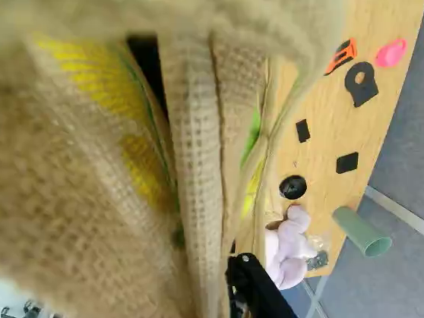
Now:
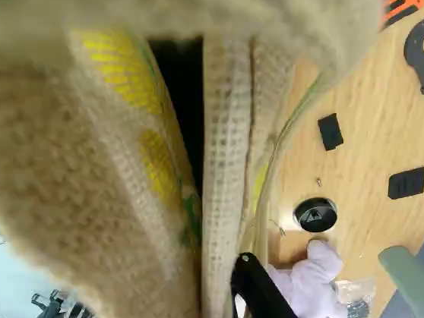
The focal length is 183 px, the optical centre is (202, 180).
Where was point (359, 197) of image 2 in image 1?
[319, 173]
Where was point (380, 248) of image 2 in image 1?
[333, 208]
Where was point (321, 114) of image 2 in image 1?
[297, 119]
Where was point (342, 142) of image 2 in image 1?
[309, 137]
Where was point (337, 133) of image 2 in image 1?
[307, 131]
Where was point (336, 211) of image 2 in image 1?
[306, 183]
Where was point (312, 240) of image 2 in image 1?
[291, 206]
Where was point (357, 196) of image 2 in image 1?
[318, 173]
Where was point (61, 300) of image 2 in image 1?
[39, 309]
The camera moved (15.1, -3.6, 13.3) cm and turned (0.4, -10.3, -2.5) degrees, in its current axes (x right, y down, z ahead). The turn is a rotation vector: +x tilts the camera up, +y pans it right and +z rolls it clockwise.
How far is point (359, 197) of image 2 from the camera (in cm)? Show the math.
In image 1: (319, 173)
Lens distortion: small
With the camera's turn undone = (319, 173) rotated by (-0.4, 10.3, 2.5) degrees = (372, 180)
Shift in y = 180 - 197 = -17 px
Pixels from centre = 180 - 180 = 0 px
Depth = (focal length * move down - pixels from centre * move ahead) / shift = (183 * (-3.6) - 0 * 13.3) / (-17) = (-658.8 - 0) / (-17) = -658.8 / (-17) = 38.8 cm
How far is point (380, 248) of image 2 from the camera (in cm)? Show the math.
In image 1: (333, 208)
Lens distortion: too large to triangulate
Depth by eye ≈ 45.2 cm
